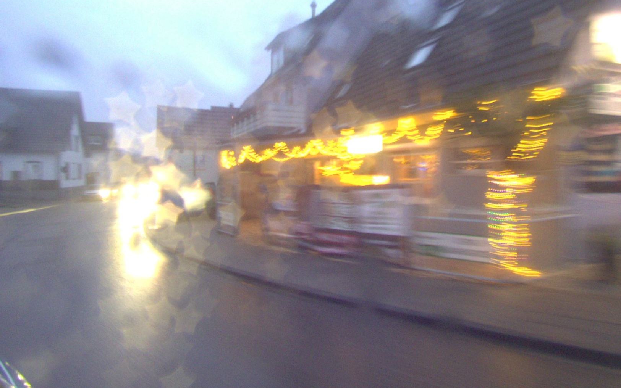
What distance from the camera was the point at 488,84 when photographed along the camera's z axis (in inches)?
234

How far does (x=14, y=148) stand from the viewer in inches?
1266

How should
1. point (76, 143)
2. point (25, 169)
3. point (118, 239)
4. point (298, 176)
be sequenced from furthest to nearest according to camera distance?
1. point (76, 143)
2. point (25, 169)
3. point (298, 176)
4. point (118, 239)

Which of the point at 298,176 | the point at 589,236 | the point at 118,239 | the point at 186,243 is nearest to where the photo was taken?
the point at 589,236

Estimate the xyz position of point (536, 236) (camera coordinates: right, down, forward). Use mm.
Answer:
(3446, 629, 5868)

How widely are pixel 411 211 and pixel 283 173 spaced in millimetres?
9017

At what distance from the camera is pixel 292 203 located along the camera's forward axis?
8.24m

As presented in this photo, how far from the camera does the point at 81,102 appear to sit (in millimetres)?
37637

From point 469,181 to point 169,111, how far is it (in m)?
18.5

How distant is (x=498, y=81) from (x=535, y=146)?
1117mm

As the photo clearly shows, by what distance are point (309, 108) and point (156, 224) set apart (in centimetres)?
809

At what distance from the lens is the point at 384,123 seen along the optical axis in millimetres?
9349

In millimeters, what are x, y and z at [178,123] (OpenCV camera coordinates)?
(-7429, -3874, 21324)

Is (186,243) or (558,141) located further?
(186,243)

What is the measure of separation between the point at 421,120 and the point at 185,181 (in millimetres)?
14802

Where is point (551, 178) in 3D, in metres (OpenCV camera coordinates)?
(3.79, -0.24, 6.03)

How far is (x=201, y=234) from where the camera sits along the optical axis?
12631 millimetres

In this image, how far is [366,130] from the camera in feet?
33.9

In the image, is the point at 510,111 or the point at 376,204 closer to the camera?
the point at 510,111

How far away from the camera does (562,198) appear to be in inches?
235

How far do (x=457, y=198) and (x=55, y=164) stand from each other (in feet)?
118

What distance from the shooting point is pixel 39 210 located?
82.5 feet

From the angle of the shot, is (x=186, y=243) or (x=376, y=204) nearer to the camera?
(x=376, y=204)
